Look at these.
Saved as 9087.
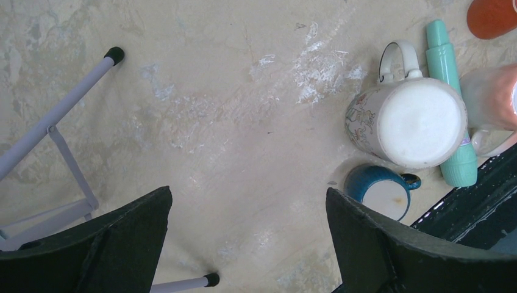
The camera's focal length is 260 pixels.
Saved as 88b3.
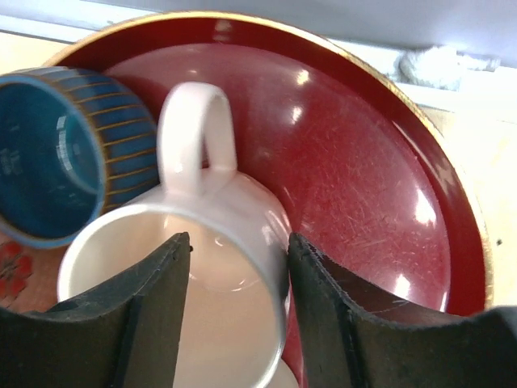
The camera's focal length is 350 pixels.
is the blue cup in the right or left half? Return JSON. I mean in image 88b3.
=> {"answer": "left"}
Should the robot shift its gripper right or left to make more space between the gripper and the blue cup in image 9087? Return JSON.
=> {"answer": "left"}
